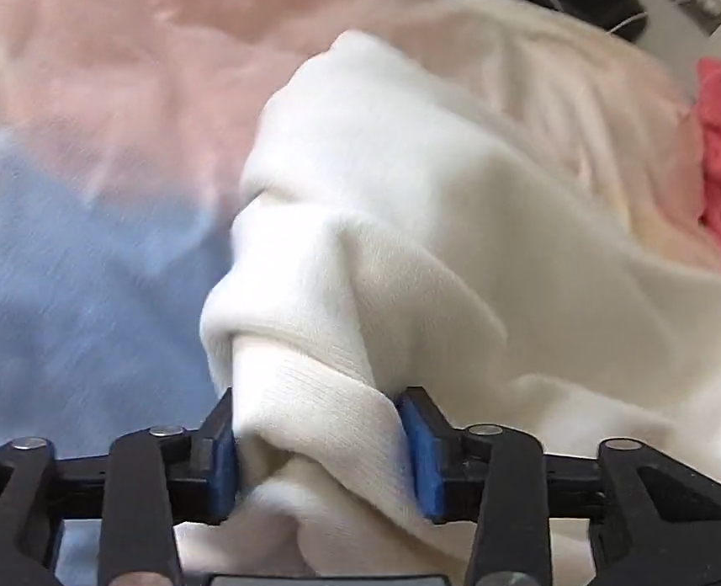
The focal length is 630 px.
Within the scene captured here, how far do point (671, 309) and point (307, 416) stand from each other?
19.1cm

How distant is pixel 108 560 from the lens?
0.218 feet

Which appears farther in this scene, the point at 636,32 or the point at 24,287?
the point at 636,32

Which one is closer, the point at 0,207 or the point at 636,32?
the point at 0,207

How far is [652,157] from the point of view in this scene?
1.944ft

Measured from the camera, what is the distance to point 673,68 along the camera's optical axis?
1.326 metres

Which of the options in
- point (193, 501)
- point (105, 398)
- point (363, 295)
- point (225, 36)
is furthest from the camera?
point (225, 36)

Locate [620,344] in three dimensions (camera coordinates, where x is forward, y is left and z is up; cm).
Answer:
(23.0, -10.1, -2.1)

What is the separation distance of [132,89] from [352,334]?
0.581 feet

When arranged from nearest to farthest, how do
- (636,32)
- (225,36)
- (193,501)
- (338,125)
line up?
(193,501) < (338,125) < (225,36) < (636,32)

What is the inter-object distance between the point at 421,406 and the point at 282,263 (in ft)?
0.150

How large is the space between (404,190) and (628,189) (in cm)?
40.6

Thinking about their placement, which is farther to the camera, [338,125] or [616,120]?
[616,120]

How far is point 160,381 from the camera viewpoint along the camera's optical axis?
18.5 centimetres

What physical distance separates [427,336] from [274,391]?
0.155 feet

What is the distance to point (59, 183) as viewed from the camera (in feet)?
0.657

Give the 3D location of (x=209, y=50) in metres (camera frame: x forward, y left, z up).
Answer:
(0.298, 0.076, 0.123)

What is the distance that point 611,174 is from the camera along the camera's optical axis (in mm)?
500

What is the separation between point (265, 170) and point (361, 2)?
0.261 meters

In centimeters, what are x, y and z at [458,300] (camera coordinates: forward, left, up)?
(15.9, -2.5, -0.2)

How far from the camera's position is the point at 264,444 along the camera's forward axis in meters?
0.123

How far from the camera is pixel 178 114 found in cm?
25.9

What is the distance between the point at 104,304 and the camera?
185 mm
